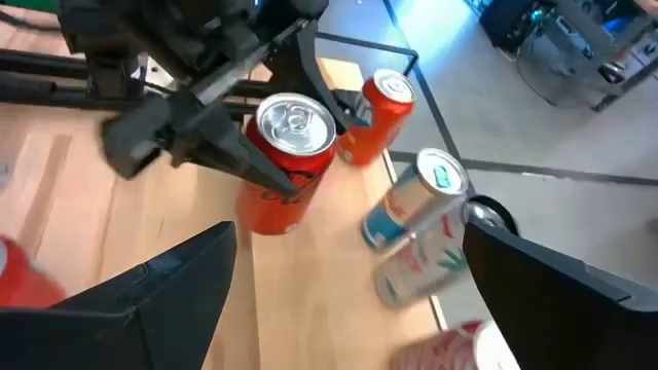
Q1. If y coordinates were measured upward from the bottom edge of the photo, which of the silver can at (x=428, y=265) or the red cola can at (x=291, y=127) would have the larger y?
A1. the red cola can

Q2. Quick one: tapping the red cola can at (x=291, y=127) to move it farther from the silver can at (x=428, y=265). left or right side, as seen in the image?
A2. right

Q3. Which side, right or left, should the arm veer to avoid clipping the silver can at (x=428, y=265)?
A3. left

